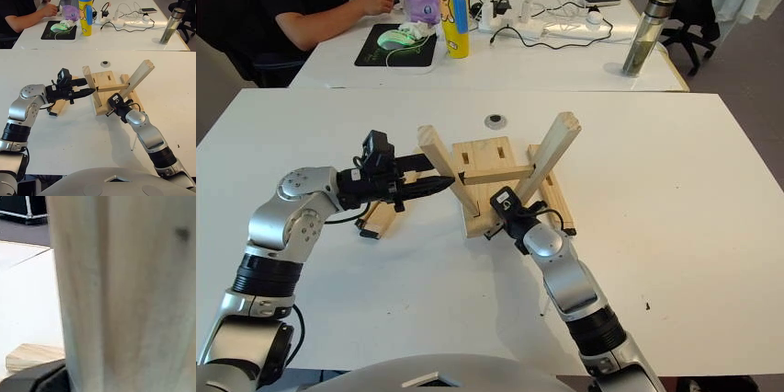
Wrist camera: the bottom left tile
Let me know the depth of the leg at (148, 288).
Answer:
Around 6.0 cm.
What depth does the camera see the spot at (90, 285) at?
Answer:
The spot at (90, 285) sits about 6.4 cm away.
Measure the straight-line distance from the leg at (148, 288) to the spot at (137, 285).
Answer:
Just about 0.2 cm.
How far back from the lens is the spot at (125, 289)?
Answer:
Looks like 6.2 cm.
